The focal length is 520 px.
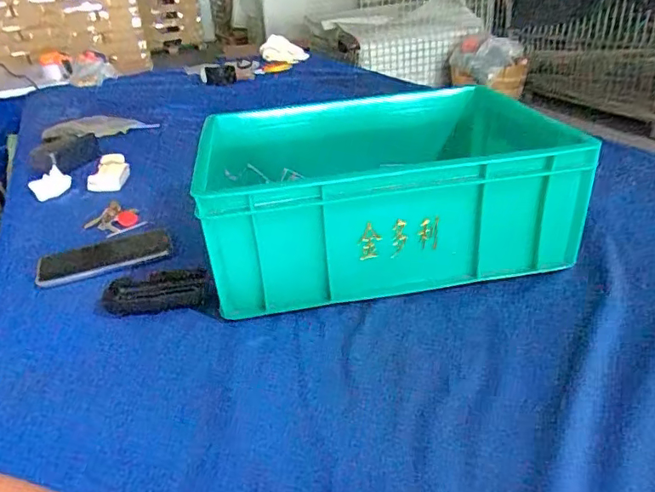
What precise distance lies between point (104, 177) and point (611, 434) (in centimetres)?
84.5

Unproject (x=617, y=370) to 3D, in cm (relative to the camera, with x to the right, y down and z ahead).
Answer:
(27.3, 11.7, 48.8)

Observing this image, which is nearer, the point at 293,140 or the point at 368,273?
the point at 368,273

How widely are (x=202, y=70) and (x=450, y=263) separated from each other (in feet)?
4.638

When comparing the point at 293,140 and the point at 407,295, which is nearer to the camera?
the point at 407,295

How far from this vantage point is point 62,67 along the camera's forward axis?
6.419ft

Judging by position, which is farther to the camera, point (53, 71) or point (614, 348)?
point (53, 71)

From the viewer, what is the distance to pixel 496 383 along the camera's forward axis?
1.712ft

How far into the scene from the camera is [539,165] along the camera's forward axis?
500 millimetres

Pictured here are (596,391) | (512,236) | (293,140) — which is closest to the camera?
(596,391)

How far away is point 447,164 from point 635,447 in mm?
298

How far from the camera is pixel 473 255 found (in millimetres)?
551

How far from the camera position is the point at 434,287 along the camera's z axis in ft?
1.836

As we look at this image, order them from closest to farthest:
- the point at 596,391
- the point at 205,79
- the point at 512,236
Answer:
the point at 596,391
the point at 512,236
the point at 205,79

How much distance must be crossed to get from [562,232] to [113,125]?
1.054 m

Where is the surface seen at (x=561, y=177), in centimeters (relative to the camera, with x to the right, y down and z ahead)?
(23.1, -6.8, 51.2)

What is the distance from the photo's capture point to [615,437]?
46.4 cm

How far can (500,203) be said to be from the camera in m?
0.523

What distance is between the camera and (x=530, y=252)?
559mm

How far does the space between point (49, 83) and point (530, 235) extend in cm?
195.9

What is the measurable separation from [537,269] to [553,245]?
3.1 cm

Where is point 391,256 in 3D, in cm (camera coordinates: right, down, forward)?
(6.7, 1.1, 53.9)

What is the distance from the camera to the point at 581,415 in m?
0.483
